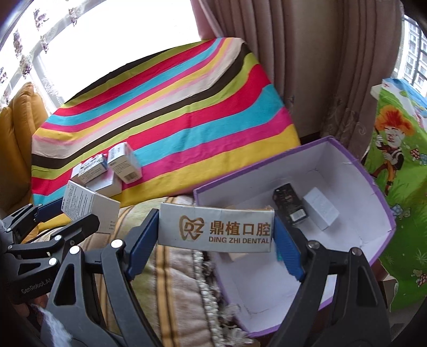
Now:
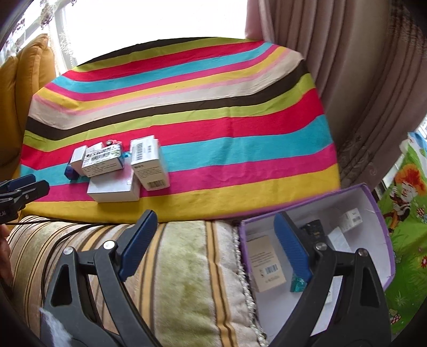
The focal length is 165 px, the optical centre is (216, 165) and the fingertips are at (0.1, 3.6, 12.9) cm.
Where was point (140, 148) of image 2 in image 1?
[113, 151]
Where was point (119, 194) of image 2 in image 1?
[105, 189]
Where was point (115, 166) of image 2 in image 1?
[100, 170]
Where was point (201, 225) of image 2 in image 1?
[164, 199]
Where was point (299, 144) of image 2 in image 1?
[252, 118]
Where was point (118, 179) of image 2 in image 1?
[103, 179]
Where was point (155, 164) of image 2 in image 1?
[123, 159]
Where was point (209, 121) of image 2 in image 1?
[172, 120]
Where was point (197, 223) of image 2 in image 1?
[161, 198]
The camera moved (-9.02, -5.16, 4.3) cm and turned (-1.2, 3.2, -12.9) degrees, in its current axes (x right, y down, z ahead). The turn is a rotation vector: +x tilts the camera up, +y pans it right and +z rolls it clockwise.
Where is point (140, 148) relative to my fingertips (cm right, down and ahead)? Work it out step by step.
Same point in image 1: (113, 151)
Lens distortion: too large to triangulate
Estimated depth: about 20.4 cm
Right of the camera: about -10.2 cm
Down from the camera: about -2.2 cm
From the fingertips = (right, down, depth) - fingertips = (-10.2, -2.2, 20.4) - (0.1, 3.6, 12.9) = (-10.3, -5.8, 7.5) cm
Is that point where the fingertips would close? no
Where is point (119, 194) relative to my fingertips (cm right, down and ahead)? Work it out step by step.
Same point in image 1: (105, 189)
Lens distortion: too large to triangulate
Estimated depth: about 20.9 cm
Right of the camera: about -14.2 cm
Down from the camera: about 4.2 cm
From the fingertips = (right, down, depth) - fingertips = (-14.2, 4.2, 20.9) - (0.1, 3.6, 12.9) = (-14.3, 0.6, 8.0) cm
Is that point where the fingertips would close? no
